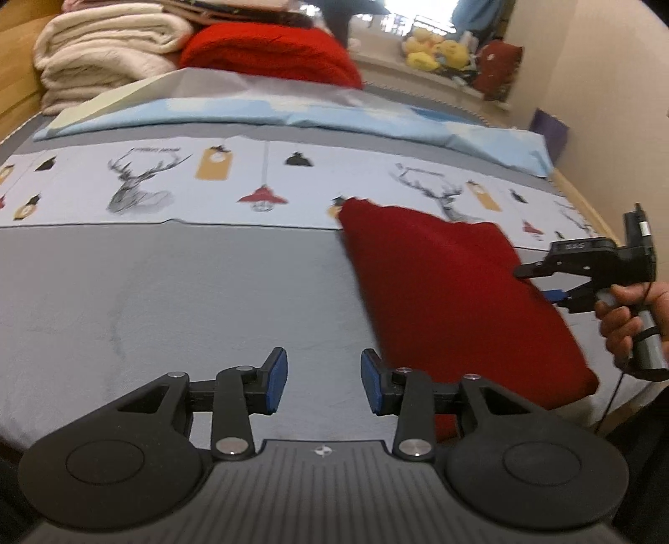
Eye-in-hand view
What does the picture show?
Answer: A black two-jawed gripper faces a grey-covered bed with a dark red cloth item on it, while a hand at the right holds another gripper-like device and folded bedding sits at the back.
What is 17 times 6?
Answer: 102
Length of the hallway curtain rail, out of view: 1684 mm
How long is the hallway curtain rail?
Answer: 1684 mm
Given 0.7 m, is the grey bedspread at pixel [167, 293] nearer the camera than that? (Y/N)
Answer: Y
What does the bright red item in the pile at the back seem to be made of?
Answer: It seems to be made of soft, textured fabric.
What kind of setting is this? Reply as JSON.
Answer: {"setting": "bedroom"}
